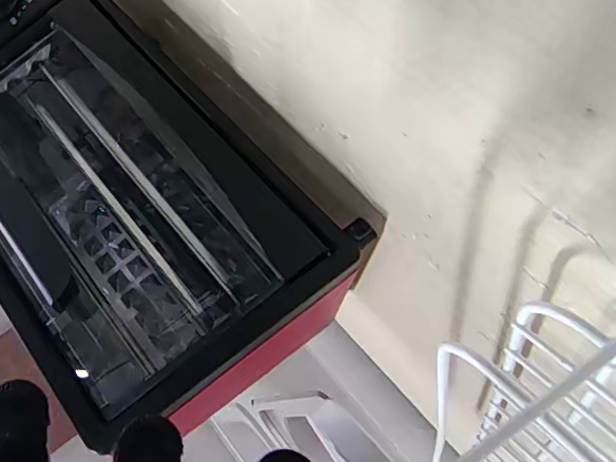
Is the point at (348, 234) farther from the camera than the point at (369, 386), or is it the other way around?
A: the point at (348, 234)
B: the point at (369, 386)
B
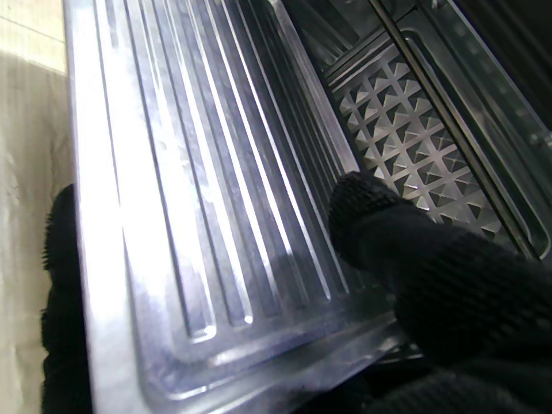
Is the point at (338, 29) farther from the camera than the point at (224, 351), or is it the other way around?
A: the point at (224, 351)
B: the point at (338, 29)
B
